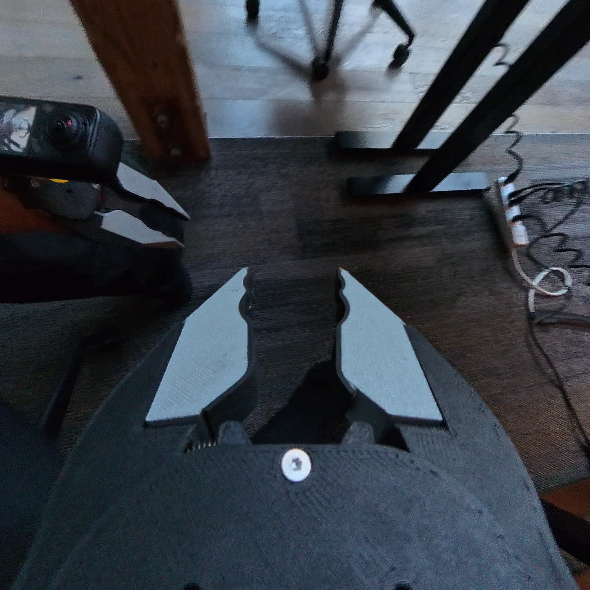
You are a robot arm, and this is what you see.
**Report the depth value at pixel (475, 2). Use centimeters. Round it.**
Roughly 128 centimeters from the viewpoint.

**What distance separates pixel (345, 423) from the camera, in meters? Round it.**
I'd estimate 0.41 meters.

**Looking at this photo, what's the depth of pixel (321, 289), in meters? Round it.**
Roughly 0.77 meters from the viewpoint.

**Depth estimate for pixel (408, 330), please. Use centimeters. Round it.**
Roughly 9 centimeters.

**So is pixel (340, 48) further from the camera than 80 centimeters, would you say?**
yes

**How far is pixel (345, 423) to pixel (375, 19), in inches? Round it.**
It comes to 65 inches.

